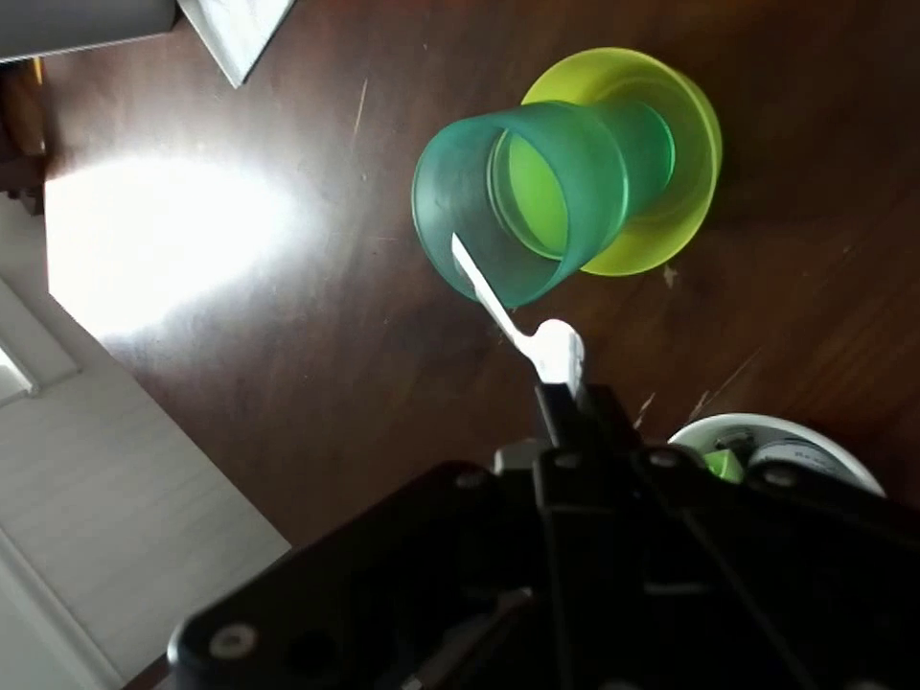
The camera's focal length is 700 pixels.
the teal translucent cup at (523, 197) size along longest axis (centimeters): 13.7
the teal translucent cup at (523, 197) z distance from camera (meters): 0.377
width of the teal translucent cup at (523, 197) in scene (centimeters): 8.0
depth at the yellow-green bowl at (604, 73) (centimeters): 38.1
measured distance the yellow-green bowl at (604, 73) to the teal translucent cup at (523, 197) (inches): 3.2
